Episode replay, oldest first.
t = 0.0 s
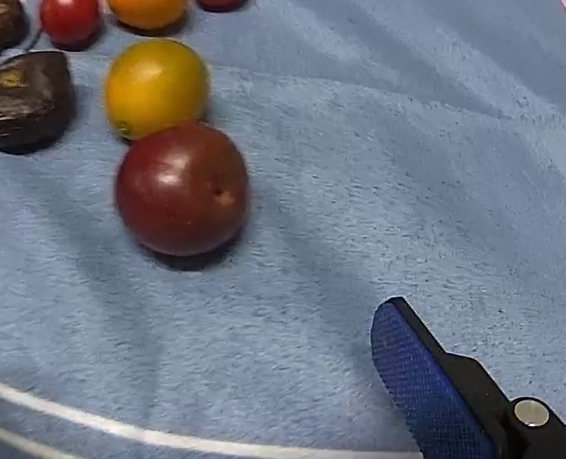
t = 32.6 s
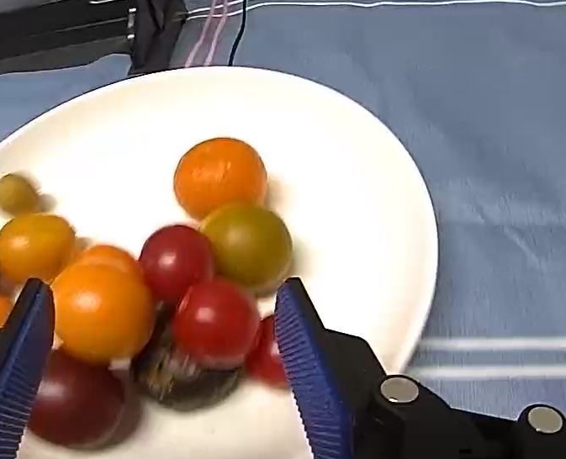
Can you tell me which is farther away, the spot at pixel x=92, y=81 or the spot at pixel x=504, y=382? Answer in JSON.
{"value": "spot at pixel x=92, y=81"}

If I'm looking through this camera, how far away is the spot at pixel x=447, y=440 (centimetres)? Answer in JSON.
{"value_cm": 7.5}

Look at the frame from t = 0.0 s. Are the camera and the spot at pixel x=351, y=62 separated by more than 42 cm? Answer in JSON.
{"value": false}

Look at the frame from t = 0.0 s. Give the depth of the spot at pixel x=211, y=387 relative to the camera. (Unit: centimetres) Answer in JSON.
{"value_cm": 14.3}

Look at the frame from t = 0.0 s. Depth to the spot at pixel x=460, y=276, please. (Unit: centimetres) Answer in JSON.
{"value_cm": 17.4}

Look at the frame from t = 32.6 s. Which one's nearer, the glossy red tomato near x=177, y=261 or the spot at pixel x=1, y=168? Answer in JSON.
{"value": "glossy red tomato near x=177, y=261"}

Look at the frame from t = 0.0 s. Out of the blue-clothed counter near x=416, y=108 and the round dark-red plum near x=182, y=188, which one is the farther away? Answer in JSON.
{"value": "blue-clothed counter"}

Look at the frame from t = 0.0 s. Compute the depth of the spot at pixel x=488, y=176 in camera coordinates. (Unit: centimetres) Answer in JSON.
{"value_cm": 19.9}

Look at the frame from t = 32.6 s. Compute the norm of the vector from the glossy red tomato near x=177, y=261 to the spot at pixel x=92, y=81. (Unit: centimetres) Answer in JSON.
{"value_cm": 25.7}

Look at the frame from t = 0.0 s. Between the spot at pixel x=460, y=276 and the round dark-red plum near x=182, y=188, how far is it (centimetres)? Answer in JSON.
{"value_cm": 10.0}

